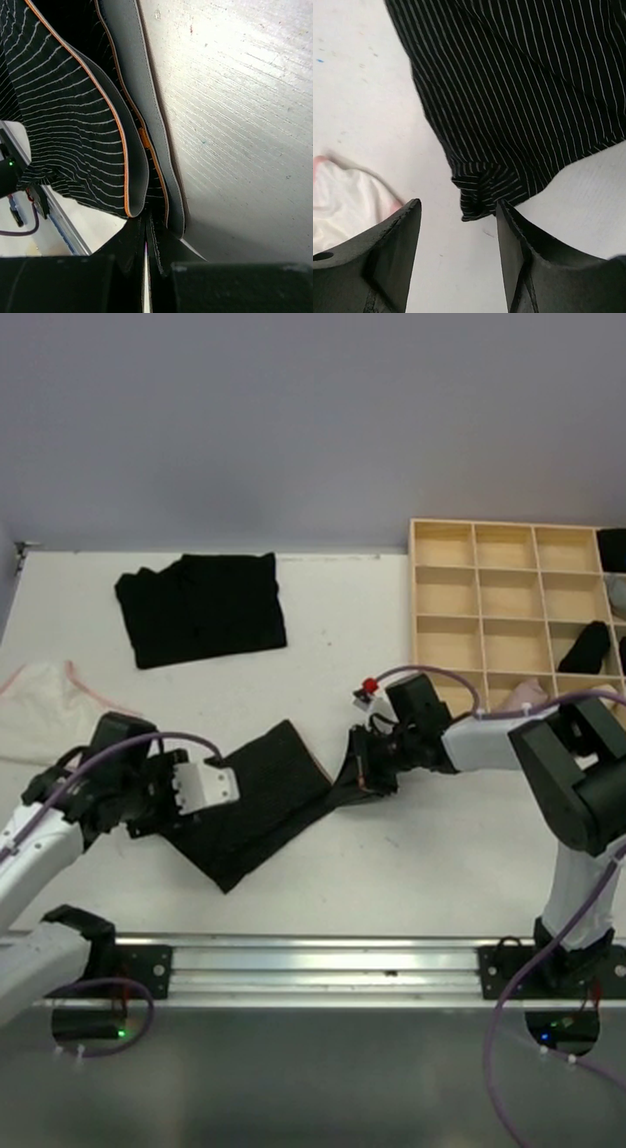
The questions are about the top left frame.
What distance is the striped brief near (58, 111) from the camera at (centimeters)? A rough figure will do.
Roughly 16 cm from the viewpoint.
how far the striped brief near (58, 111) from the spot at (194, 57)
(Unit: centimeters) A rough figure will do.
Somewhere around 10 cm.
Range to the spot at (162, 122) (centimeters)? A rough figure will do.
11 cm.
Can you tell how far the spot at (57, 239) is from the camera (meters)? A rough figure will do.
Around 0.45 m.
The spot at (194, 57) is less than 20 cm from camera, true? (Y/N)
Y.
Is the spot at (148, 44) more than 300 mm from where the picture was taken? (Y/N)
N.
